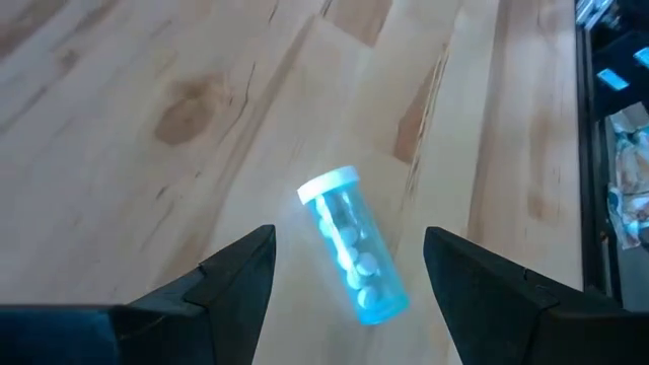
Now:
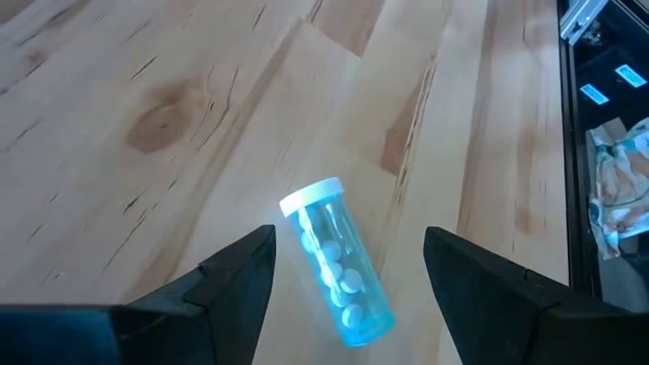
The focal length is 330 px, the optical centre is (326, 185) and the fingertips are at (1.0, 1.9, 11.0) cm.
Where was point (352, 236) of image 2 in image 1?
[367, 222]
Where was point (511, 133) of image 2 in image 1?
[524, 120]
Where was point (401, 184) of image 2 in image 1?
[413, 172]
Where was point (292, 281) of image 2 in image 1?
[311, 265]
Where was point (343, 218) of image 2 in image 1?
[358, 205]
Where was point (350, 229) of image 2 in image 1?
[365, 215]
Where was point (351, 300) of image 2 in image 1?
[366, 282]
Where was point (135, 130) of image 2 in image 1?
[161, 124]
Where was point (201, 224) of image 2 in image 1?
[224, 213]
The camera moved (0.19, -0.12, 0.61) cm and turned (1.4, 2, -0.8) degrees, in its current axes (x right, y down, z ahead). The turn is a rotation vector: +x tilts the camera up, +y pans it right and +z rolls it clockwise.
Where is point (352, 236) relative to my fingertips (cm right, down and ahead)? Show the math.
Match in image 1: (367, 222)
Lens distortion: small
Without the rotation = (367, 222) rotated by (-1.4, -2, 0.8) degrees = (355, 231)
Parallax in y = 231 - 236 = -5 px, too small to triangulate
Depth ≈ 13.5 cm
Right of the camera = (x - centre x) × depth / focal length = (352 - 326) × 13.5 / 330 = 1.1 cm
Down from the camera = (y - centre y) × depth / focal length = (236 - 185) × 13.5 / 330 = 2.1 cm
Offset = (right, down, depth) - fingertips = (1.1, 2.1, 13.5) - (1.0, 1.9, 11.0) = (0.1, 0.2, 2.5) cm
Between the fingers? no
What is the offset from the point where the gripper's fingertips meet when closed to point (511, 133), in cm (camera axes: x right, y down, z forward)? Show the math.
Match in image 1: (524, 120)
Lens distortion: small
Without the rotation = (524, 120) rotated by (-1.4, -2, 0.8) degrees = (509, 132)
Parallax in x = 509 - 511 = -2 px, too small to triangulate
Depth ≈ 23.8 cm
Right of the camera ≈ 13.5 cm
Down from the camera ≈ -3.8 cm
Offset = (right, down, depth) - fingertips = (13.5, -3.8, 23.8) - (1.0, 1.9, 11.0) = (12.5, -5.7, 12.8) cm
Between the fingers? no
